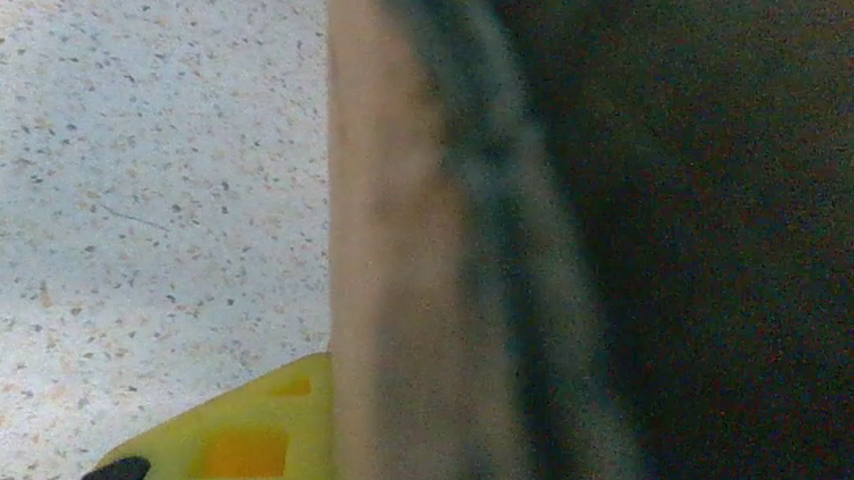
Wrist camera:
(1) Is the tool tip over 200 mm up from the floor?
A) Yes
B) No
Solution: B
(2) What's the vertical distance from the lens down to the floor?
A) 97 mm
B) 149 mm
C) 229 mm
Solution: C
